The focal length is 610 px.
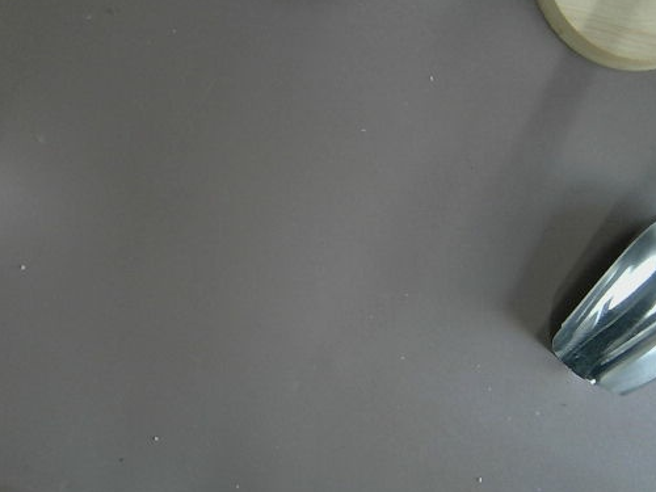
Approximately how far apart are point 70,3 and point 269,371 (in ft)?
0.890

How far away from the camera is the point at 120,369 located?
1.327 ft

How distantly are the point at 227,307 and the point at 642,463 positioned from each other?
1.058 ft

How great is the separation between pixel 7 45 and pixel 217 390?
10.25 inches

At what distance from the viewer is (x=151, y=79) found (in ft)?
1.266

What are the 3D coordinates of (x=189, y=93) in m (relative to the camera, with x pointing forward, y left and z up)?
(0.389, 0.090, 0.099)

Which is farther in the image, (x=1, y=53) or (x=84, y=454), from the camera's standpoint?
(x=84, y=454)

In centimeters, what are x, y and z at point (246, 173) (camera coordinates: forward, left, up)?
(39.8, 5.4, 4.8)

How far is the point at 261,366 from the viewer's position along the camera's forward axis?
414 mm

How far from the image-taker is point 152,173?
392 mm

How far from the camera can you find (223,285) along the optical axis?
1.329 feet

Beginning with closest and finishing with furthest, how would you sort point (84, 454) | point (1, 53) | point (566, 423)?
point (1, 53) → point (84, 454) → point (566, 423)

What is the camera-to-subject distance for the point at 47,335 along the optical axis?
397 mm

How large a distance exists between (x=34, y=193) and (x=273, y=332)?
180 millimetres

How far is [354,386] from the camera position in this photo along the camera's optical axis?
1.385 feet

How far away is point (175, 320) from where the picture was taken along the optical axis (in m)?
0.404

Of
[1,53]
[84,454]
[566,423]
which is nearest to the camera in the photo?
[1,53]

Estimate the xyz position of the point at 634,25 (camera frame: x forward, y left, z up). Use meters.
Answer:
(0.404, -0.203, 0.146)

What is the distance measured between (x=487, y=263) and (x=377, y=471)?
0.165 meters

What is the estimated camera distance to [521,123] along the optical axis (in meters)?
0.413

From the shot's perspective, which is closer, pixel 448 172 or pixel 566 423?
pixel 448 172

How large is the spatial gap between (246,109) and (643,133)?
0.898ft
